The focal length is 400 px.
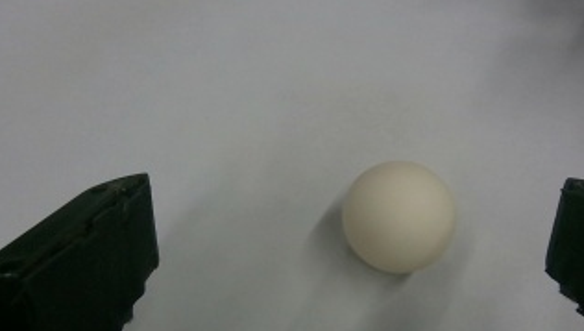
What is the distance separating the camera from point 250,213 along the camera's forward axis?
16.9 centimetres

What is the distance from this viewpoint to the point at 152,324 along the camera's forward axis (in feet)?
0.473

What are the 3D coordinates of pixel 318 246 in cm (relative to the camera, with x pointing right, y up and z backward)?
(1.1, -3.2, -15.9)

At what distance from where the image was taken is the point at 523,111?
0.196 m

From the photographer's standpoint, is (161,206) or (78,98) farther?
(78,98)

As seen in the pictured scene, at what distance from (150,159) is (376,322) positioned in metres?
0.120

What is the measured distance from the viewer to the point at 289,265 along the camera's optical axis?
0.155 meters

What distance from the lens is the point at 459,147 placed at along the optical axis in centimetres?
18.5

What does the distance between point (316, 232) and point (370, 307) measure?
0.119 ft

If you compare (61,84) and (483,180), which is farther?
(61,84)

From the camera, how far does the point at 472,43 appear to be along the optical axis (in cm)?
22.6

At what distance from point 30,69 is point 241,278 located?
6.68 inches

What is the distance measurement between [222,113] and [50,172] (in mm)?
81

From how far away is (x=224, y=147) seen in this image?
18.9 centimetres

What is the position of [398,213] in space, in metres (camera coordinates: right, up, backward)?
(0.034, -0.015, -0.127)

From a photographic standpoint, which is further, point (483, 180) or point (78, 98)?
point (78, 98)

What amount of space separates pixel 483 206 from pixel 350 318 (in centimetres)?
7.6

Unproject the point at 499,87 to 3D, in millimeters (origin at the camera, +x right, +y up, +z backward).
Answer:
(110, 41, -206)

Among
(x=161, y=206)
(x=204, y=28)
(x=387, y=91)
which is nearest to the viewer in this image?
(x=161, y=206)

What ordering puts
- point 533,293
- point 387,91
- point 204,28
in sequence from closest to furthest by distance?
1. point 533,293
2. point 387,91
3. point 204,28

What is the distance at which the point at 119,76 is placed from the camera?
219mm

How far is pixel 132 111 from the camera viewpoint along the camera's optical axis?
204 millimetres
